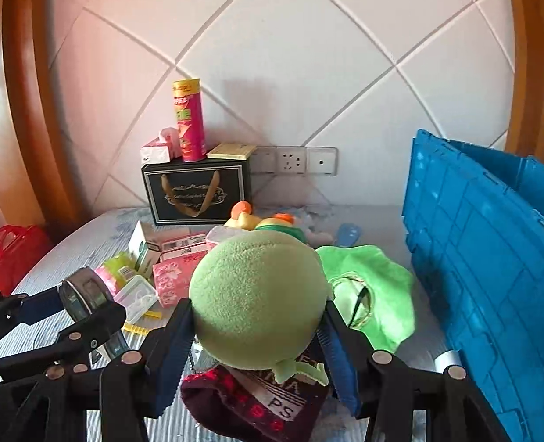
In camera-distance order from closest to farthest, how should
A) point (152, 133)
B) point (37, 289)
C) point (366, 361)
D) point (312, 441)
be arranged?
point (366, 361), point (312, 441), point (37, 289), point (152, 133)

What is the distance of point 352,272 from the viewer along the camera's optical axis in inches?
14.92

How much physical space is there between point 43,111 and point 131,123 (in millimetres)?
314

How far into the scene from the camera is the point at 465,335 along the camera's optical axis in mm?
283

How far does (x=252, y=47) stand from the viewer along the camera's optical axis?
0.594m

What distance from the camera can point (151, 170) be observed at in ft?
2.096

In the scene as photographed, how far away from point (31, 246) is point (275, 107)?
34.88 inches

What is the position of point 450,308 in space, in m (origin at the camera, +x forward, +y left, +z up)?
(0.330, -0.276, -0.127)

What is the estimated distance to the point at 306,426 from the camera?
0.889 ft

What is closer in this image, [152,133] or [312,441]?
[312,441]

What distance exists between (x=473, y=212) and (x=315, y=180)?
52.7 cm

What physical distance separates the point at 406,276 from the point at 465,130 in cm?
66.2

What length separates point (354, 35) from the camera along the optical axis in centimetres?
56.1

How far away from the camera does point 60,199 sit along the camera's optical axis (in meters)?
0.709

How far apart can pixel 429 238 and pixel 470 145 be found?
0.839 ft

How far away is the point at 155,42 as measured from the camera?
572mm

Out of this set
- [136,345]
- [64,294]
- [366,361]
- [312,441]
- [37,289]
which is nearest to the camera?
[366,361]

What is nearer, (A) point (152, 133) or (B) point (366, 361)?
(B) point (366, 361)

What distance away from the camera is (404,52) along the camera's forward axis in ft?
1.862

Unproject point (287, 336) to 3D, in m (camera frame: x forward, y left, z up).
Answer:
(0.098, -0.007, -0.045)

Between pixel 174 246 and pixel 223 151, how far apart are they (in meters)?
0.273

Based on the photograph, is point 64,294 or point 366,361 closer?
point 366,361

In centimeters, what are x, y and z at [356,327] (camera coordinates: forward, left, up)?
(35.6, -12.4, -15.2)
